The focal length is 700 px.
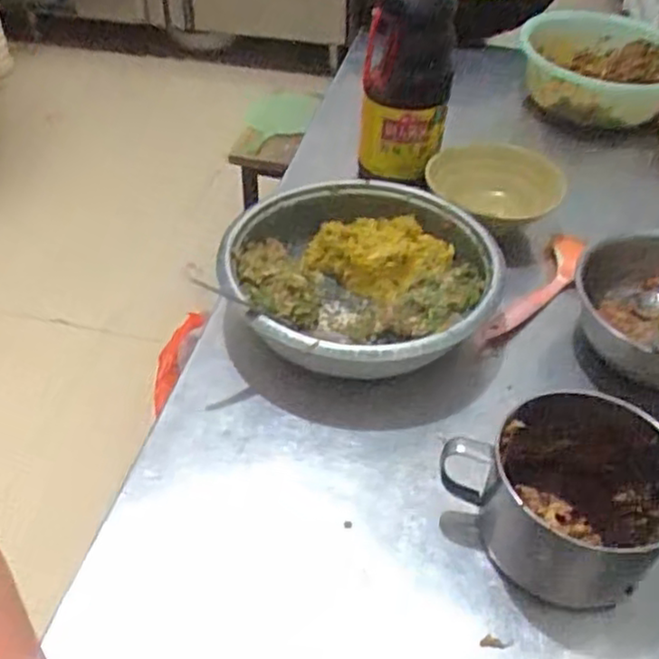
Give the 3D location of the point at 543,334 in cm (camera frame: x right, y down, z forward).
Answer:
(23.1, 0.5, 75.9)

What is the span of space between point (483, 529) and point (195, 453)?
265 mm

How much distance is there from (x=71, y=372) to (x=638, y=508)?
156.1 centimetres

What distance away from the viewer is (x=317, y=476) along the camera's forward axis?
628mm

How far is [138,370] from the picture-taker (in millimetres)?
1781

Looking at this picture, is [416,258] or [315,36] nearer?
[416,258]

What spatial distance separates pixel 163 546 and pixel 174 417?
12.6cm

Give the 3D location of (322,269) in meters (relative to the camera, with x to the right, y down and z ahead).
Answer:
(-0.008, -0.071, 0.829)

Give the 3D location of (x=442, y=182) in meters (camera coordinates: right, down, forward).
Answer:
(0.148, -0.193, 0.922)

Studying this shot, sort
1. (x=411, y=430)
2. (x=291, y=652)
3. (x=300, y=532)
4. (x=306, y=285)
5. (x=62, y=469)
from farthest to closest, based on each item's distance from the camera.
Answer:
(x=62, y=469), (x=306, y=285), (x=411, y=430), (x=300, y=532), (x=291, y=652)

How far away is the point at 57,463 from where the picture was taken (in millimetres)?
1768

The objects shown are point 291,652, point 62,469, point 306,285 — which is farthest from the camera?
point 62,469

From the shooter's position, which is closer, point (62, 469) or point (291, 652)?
point (291, 652)

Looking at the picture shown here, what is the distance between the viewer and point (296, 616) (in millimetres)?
551

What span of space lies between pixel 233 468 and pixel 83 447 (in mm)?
1266

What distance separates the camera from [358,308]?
788mm

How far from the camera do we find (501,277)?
714 mm

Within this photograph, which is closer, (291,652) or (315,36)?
(291,652)

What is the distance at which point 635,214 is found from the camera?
3.379 ft

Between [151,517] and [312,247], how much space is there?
36.5cm

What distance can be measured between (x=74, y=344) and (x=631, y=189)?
1.41m

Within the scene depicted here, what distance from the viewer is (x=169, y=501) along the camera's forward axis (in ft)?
2.04

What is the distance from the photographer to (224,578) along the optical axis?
0.58 meters
